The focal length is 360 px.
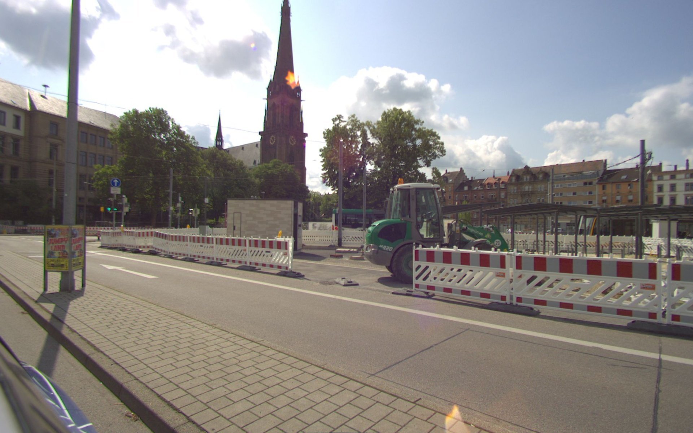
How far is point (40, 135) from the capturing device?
199 ft

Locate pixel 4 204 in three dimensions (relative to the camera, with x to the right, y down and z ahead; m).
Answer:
(-50.58, -1.61, 54.16)

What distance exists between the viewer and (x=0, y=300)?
22.0 feet

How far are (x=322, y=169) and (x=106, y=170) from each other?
35581mm

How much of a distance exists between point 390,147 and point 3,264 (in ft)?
167

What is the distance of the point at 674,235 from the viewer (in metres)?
21.3

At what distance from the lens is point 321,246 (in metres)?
24.6

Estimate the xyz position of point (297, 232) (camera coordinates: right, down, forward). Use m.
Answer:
(-2.55, 0.96, 21.06)

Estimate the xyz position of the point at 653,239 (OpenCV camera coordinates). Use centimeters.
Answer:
(1862, 138, 2148)

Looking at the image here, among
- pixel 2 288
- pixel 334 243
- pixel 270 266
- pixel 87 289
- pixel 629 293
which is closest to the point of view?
pixel 87 289

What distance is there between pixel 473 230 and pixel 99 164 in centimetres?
8087

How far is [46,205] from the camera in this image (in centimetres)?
5494

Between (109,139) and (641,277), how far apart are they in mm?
71259

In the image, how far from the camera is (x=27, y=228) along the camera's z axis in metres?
45.9

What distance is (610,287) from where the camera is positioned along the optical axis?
8.52 m

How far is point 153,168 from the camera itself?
5690 cm

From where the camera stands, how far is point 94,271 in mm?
10962

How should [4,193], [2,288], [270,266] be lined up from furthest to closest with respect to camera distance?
[4,193]
[270,266]
[2,288]

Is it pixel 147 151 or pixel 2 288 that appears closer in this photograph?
pixel 2 288

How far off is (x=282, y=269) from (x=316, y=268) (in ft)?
6.29

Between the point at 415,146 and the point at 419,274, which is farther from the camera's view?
the point at 415,146

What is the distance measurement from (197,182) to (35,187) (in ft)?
75.0

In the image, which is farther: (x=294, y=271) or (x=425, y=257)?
(x=294, y=271)
